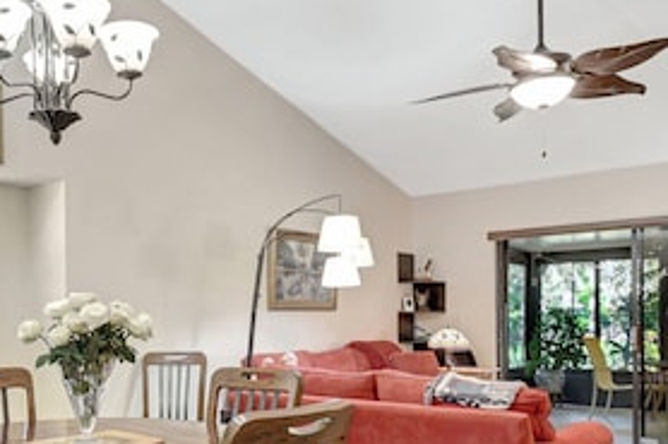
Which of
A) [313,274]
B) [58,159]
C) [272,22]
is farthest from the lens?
[313,274]

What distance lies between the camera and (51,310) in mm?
2200

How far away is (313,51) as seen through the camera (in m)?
5.56

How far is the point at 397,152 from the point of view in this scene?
7128 millimetres

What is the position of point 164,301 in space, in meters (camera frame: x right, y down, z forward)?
(-1.18, 0.55, 4.83)

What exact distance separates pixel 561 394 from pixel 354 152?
4.27m

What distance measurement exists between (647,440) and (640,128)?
9.23 ft

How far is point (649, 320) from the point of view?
7.10 m

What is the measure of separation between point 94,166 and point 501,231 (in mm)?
4428

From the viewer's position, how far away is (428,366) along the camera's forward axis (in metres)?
6.76

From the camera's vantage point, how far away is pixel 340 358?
6.22m

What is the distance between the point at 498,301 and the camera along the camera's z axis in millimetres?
7568

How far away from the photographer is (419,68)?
569 centimetres

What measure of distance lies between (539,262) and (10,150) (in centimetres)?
660

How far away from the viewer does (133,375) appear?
4503mm

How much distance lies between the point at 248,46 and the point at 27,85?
2058 millimetres

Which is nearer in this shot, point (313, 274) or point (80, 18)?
point (80, 18)

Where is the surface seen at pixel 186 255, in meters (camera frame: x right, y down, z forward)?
(-1.07, 0.24, 5.06)

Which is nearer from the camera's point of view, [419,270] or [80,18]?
[80,18]

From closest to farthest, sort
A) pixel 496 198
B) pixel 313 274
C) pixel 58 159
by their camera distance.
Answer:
pixel 58 159 < pixel 313 274 < pixel 496 198

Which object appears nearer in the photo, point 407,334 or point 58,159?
point 58,159

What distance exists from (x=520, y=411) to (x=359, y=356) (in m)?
3.37

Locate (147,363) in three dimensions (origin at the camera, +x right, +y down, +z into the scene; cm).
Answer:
(-104, 79, 383)
